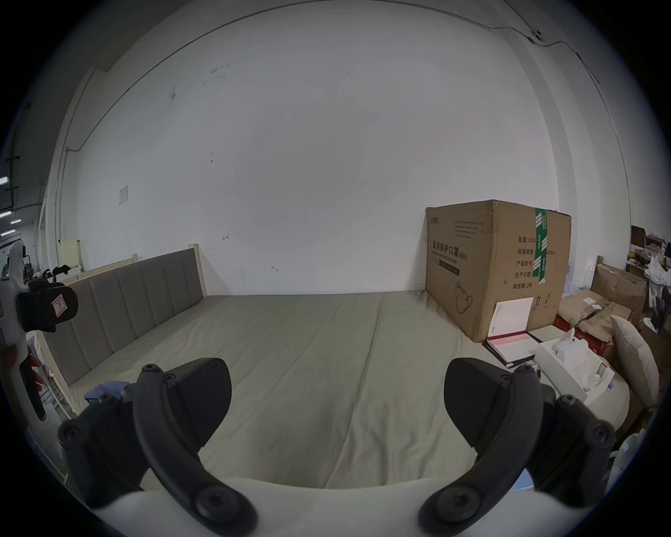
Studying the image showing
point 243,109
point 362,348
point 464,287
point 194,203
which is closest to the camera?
point 362,348

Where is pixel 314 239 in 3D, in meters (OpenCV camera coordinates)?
(-0.119, -0.170, 1.127)

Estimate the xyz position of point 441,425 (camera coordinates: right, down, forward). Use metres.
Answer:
(0.227, 0.335, 0.297)

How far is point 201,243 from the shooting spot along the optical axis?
117.3 centimetres

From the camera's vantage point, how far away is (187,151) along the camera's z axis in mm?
1020

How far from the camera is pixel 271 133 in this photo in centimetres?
98.5

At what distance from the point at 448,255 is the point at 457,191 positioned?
0.498 m

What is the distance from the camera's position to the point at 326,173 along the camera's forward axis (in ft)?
3.396

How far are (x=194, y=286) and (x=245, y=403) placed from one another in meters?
1.039

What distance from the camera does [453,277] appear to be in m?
0.769

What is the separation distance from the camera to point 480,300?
1.836 feet

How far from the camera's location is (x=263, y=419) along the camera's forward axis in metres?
0.349

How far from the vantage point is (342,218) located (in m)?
1.091

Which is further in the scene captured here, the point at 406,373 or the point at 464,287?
the point at 464,287

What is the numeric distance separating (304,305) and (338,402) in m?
0.641

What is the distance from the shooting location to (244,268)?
1192 millimetres

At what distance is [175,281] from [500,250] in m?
1.551

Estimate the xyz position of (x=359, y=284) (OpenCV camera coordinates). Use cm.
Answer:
(14.5, 9.4, 117.0)

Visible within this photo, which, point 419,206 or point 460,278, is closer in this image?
point 460,278

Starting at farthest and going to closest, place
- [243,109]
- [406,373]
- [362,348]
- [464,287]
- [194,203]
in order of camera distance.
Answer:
[194,203] > [243,109] > [464,287] > [362,348] > [406,373]

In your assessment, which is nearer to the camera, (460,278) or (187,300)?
(460,278)

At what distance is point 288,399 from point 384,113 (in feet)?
4.585

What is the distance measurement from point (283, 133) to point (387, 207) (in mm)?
761
